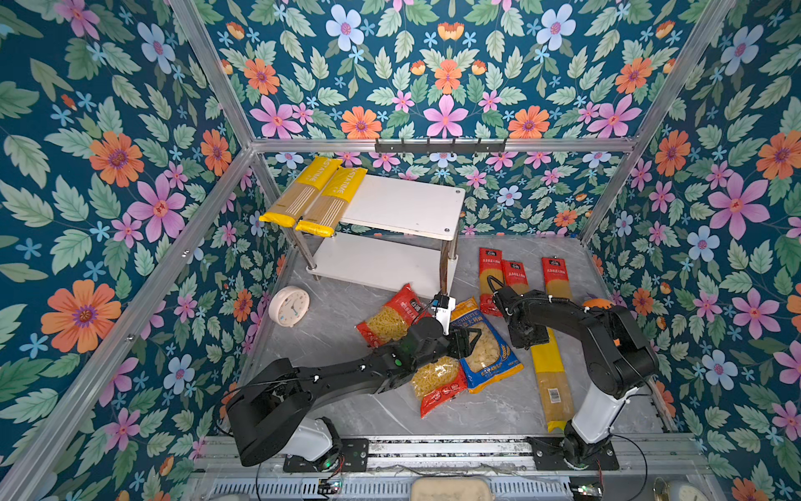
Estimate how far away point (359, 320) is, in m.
0.998
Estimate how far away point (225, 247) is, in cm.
88.4
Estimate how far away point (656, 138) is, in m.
0.898
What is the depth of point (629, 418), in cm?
82.0
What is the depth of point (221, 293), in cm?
86.5
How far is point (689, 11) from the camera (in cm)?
70.3
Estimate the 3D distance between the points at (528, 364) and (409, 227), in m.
0.533
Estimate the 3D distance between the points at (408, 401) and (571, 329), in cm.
48.9
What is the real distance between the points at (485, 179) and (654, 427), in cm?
86.5
